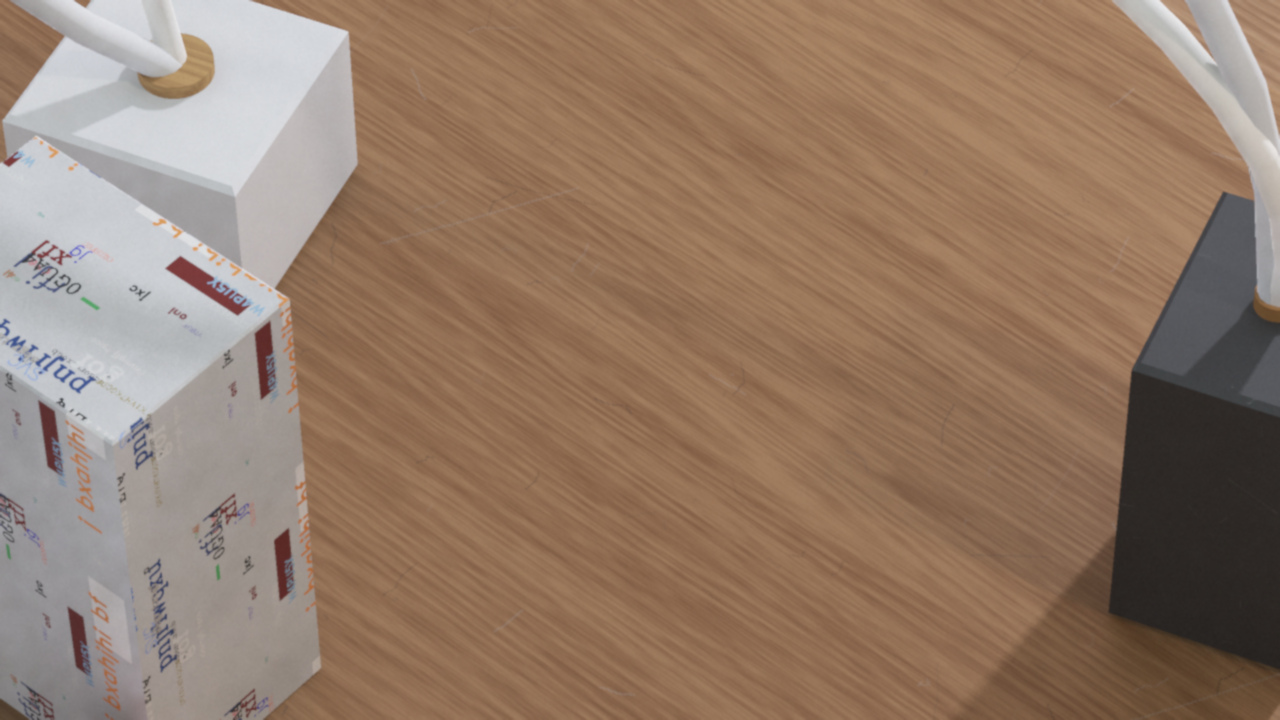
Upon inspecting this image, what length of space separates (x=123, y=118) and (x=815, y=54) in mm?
244

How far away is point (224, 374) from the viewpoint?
1.411 meters

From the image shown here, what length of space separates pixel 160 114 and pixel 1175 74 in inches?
13.35

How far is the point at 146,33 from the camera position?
5.342ft

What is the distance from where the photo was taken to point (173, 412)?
139.9 centimetres

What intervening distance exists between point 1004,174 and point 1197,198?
62mm

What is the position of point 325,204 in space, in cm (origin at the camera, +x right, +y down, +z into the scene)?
(-10.1, -5.0, 165.9)

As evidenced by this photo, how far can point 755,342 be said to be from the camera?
5.332ft

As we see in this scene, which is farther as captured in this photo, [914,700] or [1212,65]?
[914,700]

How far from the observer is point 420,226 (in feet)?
5.445

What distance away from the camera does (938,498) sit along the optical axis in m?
1.582

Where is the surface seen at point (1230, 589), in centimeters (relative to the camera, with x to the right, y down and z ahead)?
(17.3, 6.7, 151.7)

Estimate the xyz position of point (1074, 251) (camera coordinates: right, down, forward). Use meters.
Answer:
(0.138, -0.035, 1.650)

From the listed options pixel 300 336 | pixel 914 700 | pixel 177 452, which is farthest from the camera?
pixel 300 336

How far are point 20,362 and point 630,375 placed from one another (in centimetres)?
27.0

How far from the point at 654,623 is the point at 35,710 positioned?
0.185 meters

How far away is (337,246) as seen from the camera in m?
1.654

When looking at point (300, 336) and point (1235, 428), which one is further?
point (300, 336)

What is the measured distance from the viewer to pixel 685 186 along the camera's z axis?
167.1 centimetres

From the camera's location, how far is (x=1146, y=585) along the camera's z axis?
1.532m

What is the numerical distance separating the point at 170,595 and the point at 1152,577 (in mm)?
294

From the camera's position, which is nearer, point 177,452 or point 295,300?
point 177,452

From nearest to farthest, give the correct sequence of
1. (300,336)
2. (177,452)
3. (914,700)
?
(177,452)
(914,700)
(300,336)
